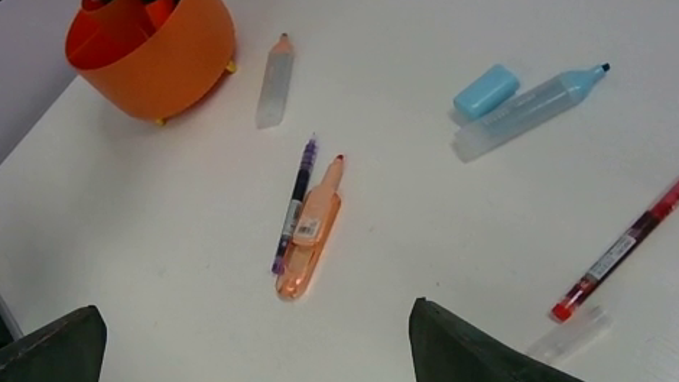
Query: Lateral offset, tool tip to the light blue marker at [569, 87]?
Result: 19.3 centimeters right
Query: How much more forward travel do the fingers need to be level with the blue cap?
Result: 24.5 centimeters
Query: how far is the light blue marker in front of gripper along the direction its pointing
Result: 22.4 centimeters
Query: Compared with the jaws, is the blue cap on the left or the right?
Result: right
